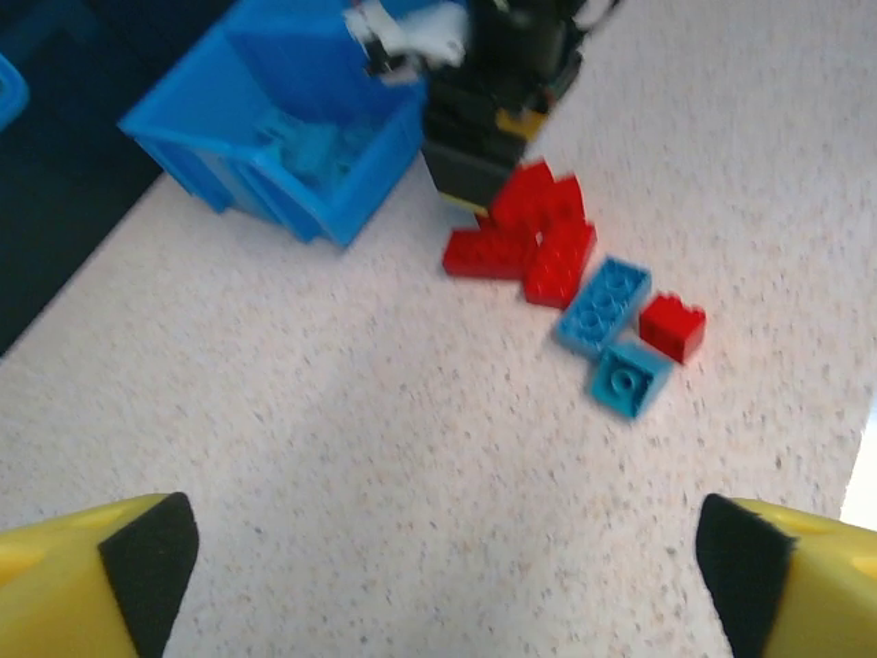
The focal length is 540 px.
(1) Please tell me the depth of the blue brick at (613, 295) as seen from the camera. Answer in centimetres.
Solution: 33.7 cm
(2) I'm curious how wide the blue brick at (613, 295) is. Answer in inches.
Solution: 1.4 in
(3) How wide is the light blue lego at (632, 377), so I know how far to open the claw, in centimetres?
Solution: 3.5 cm
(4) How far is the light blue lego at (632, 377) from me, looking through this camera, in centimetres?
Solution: 30.1 cm
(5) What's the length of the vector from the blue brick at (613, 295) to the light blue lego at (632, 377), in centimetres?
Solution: 6.1 cm
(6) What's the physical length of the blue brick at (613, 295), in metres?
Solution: 0.068 m
